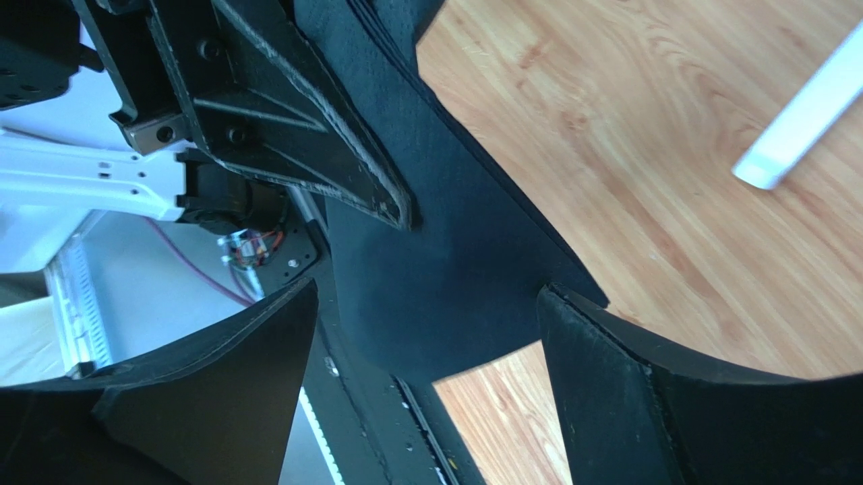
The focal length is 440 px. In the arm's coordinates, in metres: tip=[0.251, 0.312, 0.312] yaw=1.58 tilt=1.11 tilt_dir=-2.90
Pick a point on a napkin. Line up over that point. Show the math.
Napkin: at (446, 273)
Spot straight below the gripper: (427, 291)
Error right in the picture ≈ 0.009 m
Error up in the picture ≈ 0.005 m
Picture right, in the arm's axes = (cos(yaw), sin(yaw)) = (cos(1.58), sin(1.58)) = (-0.009, 1.000)
Picture up, in the arm's axes = (-sin(yaw), cos(yaw)) = (-1.000, -0.009)
Move = error right * picture right + error up * picture up = 0.009 * (-0.009, 1.000) + 0.005 * (-1.000, -0.009) = (-0.005, 0.009) m
New position = tip + move = (0.251, 0.312) + (-0.005, 0.009) = (0.246, 0.321) m
Length of the move = sqrt((-0.005)^2 + 0.009^2) = 0.010 m
Lined up to begin with (within 0.02 m)? 0.010 < 0.02, so yes
